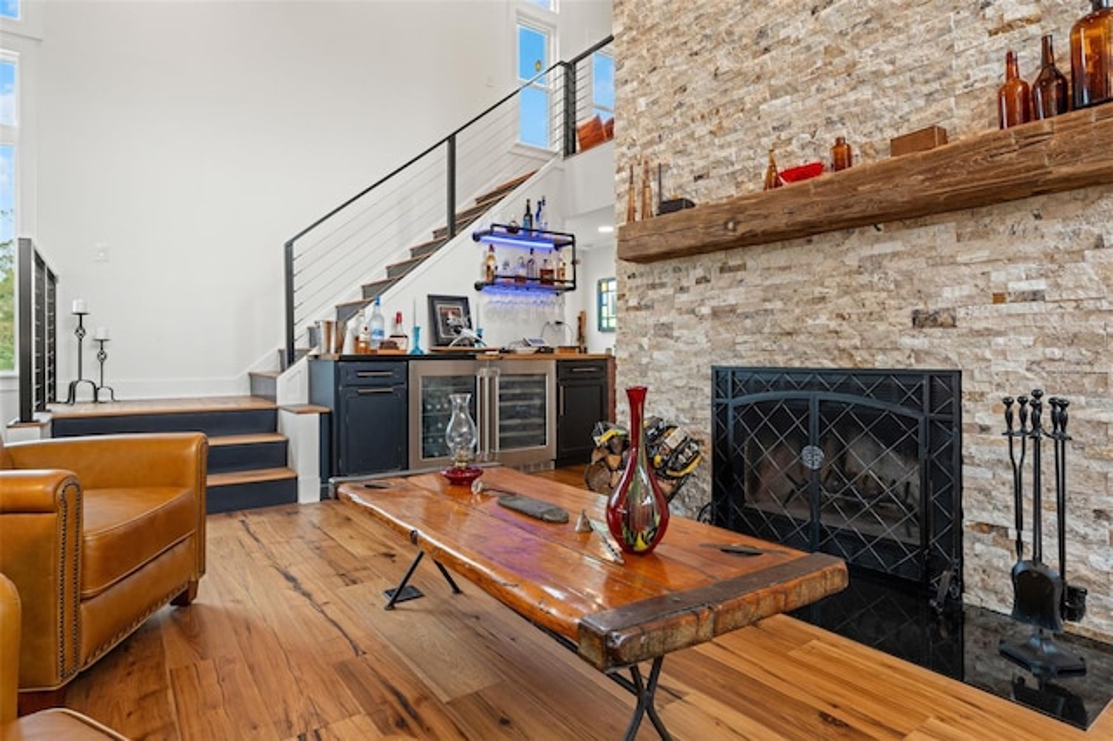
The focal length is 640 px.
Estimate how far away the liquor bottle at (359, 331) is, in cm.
461.7
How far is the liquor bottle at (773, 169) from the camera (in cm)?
298.2
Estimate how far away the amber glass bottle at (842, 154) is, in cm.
275.8
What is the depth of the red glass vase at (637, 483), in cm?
150.1
